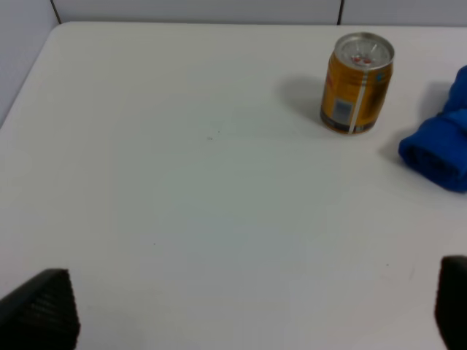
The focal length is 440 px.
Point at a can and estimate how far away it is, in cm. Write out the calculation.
Location: (357, 82)
Edges: (348, 134), (366, 32)
Size in the image = sqrt((366 - 348)^2 + (134 - 32)^2) = 104 px
True size ≈ 10.9 cm
Distance from the camera = focal length * true size / size in the image = 440 * 10.9 / 104 = 46.1 cm
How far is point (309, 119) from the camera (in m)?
0.521
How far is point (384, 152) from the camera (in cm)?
49.0
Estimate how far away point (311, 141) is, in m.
0.498
